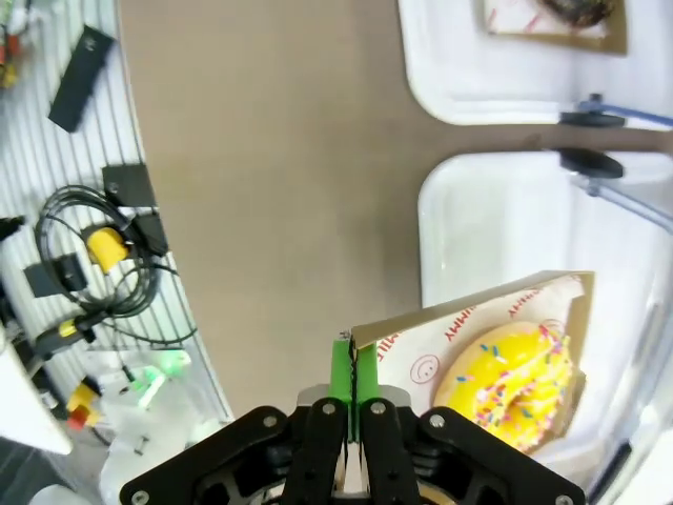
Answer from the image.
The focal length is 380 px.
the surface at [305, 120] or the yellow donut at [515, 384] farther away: surface at [305, 120]
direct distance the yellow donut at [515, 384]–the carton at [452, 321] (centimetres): 4.9
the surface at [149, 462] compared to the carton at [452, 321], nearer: carton at [452, 321]
